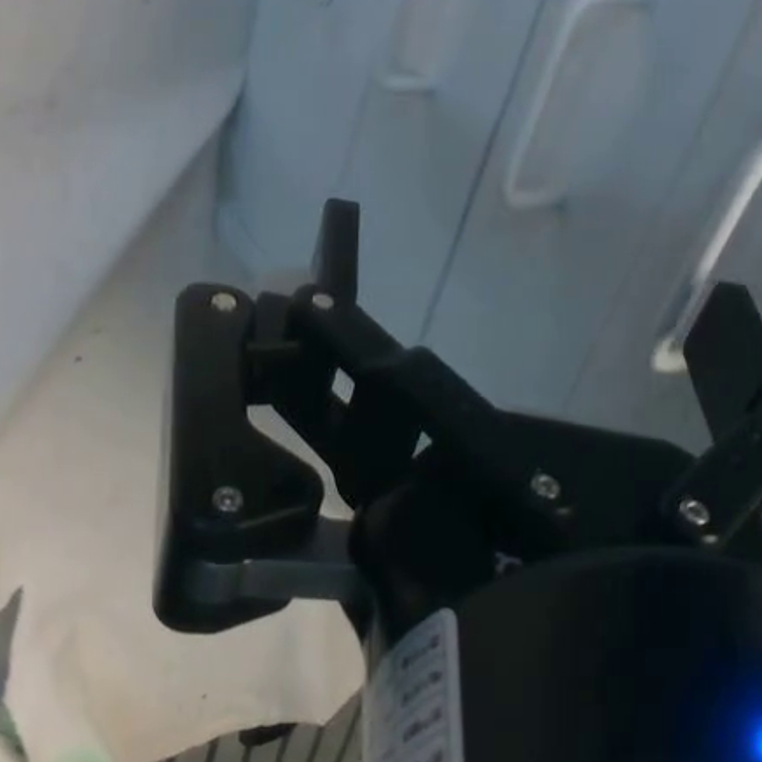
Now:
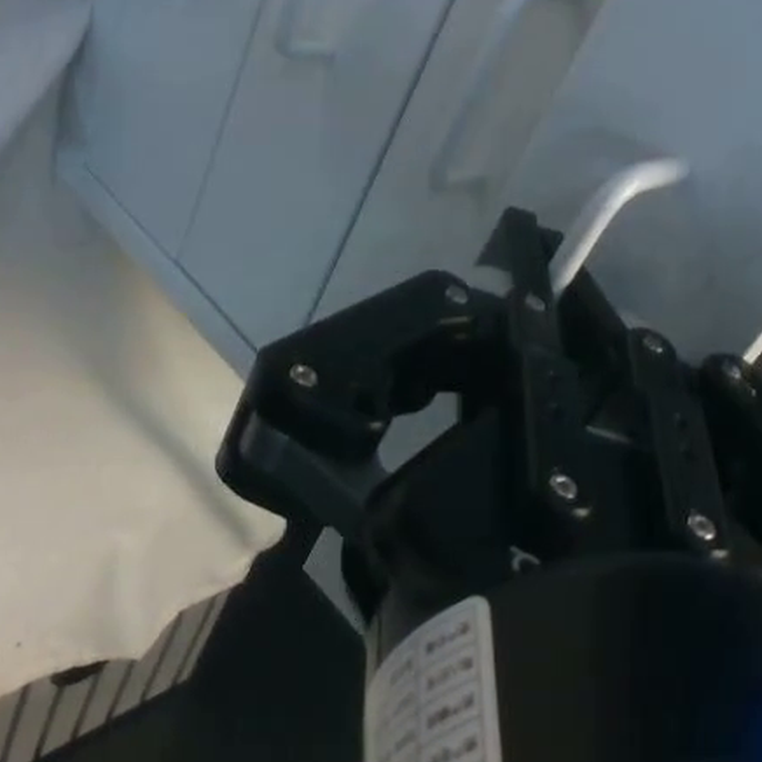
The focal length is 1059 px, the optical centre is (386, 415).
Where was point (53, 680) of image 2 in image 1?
[241, 738]
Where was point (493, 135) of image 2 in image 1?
[573, 154]
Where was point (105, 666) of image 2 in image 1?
[293, 730]
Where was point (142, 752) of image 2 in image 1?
out of view
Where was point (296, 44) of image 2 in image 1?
[398, 82]
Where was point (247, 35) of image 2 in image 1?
[364, 81]
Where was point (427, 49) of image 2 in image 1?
[515, 74]
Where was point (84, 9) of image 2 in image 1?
[237, 73]
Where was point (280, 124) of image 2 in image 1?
[392, 165]
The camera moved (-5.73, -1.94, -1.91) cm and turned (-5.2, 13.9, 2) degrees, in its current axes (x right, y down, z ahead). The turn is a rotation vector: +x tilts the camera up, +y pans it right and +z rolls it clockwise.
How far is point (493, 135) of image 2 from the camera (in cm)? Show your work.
In image 1: (573, 154)
Lens distortion: small
With the camera's turn undone = (573, 154) rotated by (5.2, -13.9, -2) degrees = (304, 51)
Parallax in x = 304 - 493 = -189 px
Pixels from centre = 304 - 386 = -82 px
Depth = (focal length × move right - pixels from centre × move ahead) / parallax = (1059 × (-5.73) - (-82) × (-1.91)) / (-189) = (-6068.07 - 156.62) / (-189) = -6224.69 / (-189) = 32.9 cm
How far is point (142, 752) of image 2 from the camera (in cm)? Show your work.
In image 1: out of view, so can't triangulate
Depth ≈ 109.5 cm
